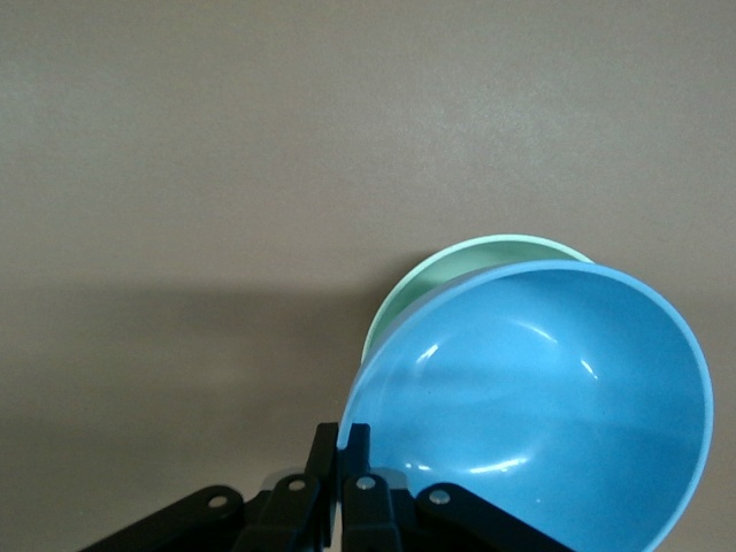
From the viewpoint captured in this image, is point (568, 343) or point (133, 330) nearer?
point (568, 343)

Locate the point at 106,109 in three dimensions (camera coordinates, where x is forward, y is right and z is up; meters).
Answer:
(0.238, -0.143, 0.092)

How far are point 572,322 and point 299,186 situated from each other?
155mm

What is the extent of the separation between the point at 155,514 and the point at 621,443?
6.03 inches

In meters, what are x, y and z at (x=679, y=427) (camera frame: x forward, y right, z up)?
(0.148, 0.103, -0.049)

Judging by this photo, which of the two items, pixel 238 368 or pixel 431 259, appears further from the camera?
pixel 238 368

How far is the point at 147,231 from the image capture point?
0.25 metres

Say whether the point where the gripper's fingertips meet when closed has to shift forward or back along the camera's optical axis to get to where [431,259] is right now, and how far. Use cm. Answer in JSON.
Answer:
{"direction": "forward", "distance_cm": 3.4}

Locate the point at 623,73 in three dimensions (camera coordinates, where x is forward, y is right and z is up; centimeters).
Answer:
(23.8, 13.6, 11.2)

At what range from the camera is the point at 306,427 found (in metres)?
0.27

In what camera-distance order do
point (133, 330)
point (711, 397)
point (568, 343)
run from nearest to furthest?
point (711, 397)
point (568, 343)
point (133, 330)

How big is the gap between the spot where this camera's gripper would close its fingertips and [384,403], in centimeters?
2.3

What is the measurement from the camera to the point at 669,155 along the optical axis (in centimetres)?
24.5

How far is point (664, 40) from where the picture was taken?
0.24 metres

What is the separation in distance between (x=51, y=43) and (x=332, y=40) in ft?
0.48

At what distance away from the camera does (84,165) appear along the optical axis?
242mm

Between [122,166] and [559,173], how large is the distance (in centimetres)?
24.1

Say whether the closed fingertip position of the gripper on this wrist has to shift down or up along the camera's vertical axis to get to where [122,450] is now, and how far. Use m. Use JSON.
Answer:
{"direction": "down", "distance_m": 0.041}

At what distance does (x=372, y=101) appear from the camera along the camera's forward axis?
0.24 m

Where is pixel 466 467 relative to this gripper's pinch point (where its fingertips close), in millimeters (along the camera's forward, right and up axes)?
(12, 48, -12)

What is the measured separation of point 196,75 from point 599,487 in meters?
0.27

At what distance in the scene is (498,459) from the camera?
0.18 m

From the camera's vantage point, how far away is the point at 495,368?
17.3 centimetres

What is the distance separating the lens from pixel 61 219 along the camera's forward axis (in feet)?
0.81

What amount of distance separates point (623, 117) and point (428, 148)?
0.11m

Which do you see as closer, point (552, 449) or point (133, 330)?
point (552, 449)

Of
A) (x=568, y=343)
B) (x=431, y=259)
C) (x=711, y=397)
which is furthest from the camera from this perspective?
(x=431, y=259)
